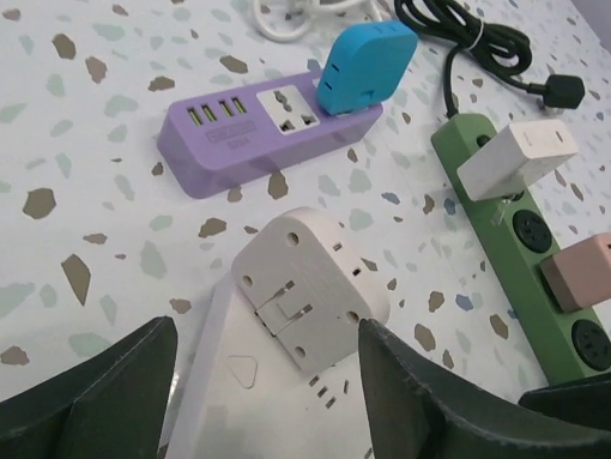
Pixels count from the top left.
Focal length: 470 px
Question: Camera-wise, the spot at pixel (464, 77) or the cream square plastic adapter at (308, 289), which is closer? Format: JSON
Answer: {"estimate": "cream square plastic adapter at (308, 289)"}

